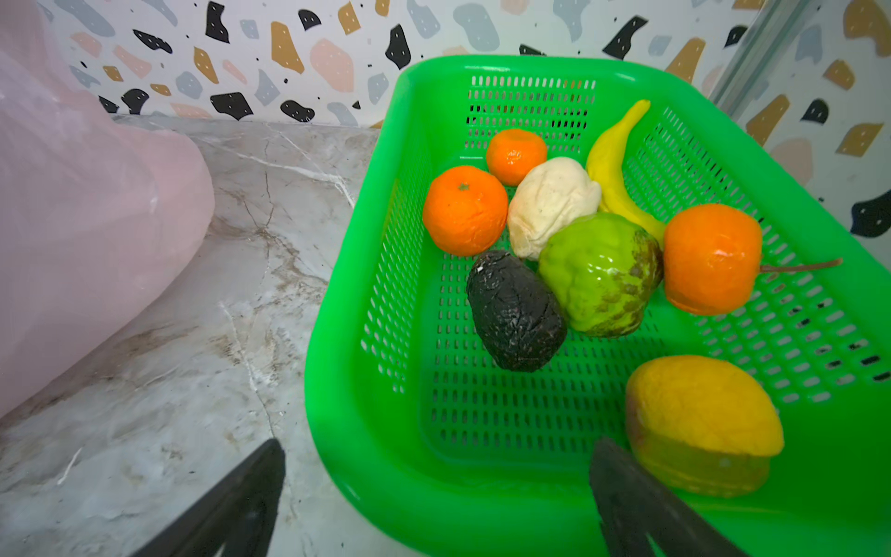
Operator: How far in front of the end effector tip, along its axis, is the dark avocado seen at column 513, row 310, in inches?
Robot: It's 3.6 in.
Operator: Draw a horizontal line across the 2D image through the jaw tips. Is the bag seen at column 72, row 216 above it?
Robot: Yes.
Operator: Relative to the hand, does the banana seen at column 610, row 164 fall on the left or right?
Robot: Right, judging by the image.
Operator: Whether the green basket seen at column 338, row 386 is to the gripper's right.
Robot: No
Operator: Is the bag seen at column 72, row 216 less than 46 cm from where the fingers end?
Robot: Yes
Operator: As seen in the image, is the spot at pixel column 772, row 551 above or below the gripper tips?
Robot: The spot at pixel column 772, row 551 appears below the gripper tips in the image.
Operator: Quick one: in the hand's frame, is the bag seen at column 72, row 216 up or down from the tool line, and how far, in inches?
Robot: Move the gripper 1.5 in up.
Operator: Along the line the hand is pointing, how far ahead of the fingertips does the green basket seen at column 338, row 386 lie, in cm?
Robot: 2.5 cm.
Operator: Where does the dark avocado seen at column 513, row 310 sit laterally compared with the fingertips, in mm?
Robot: 42 mm to the right or so.
